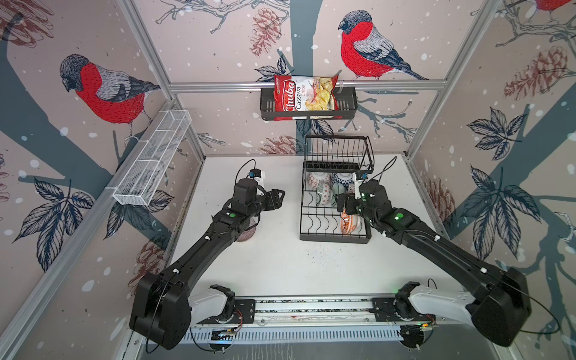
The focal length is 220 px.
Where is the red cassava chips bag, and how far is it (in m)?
(295, 98), 0.883 m
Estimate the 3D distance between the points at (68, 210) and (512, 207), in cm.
125.3
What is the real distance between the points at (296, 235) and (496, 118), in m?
0.819
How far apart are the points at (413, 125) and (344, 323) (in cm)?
96.3
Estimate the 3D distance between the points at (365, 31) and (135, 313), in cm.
105.7
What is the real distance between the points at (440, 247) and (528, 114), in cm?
49.2
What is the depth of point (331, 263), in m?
0.856
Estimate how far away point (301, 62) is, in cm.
90.9
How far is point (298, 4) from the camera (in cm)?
75.9
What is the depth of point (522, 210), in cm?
64.7
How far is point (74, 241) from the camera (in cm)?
53.3
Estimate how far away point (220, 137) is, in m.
1.193
